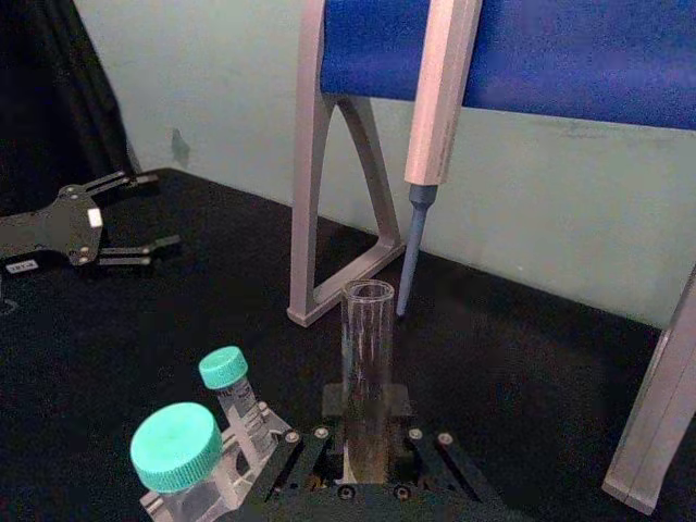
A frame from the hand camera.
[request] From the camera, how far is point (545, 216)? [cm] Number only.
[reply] 39
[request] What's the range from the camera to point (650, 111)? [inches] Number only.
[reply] 8
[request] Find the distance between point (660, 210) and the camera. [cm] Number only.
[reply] 33
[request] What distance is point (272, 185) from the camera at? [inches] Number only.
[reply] 26
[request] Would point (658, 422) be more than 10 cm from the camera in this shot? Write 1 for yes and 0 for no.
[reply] 1
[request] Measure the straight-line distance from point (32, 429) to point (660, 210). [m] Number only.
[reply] 0.52
